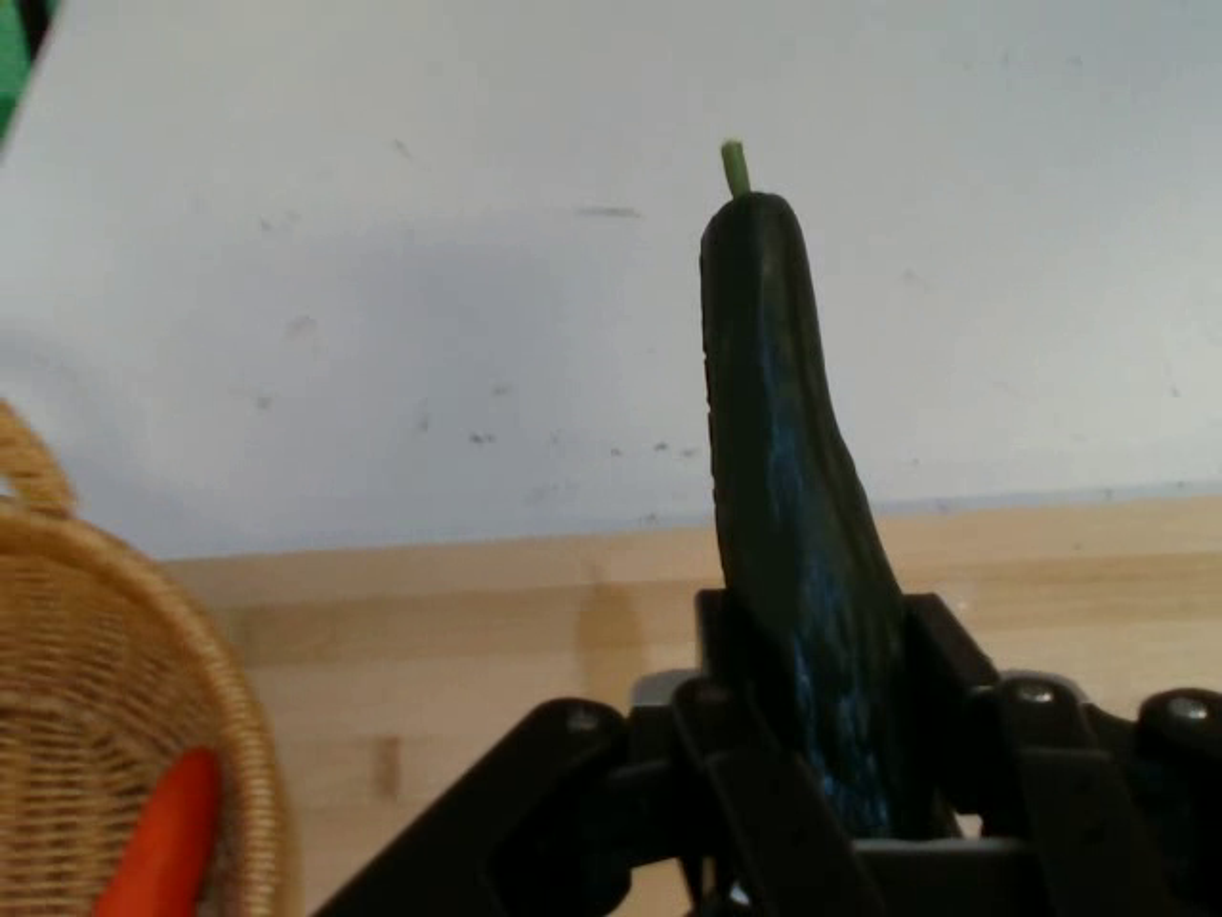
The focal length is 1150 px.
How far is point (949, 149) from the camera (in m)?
0.511
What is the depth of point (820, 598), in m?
0.164
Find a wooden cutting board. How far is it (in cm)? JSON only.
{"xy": [392, 660], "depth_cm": 40.6}
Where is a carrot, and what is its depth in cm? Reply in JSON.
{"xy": [163, 864], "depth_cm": 33.2}
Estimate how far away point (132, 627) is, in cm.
37.4
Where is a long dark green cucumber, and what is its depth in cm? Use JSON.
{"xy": [804, 562], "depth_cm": 16.8}
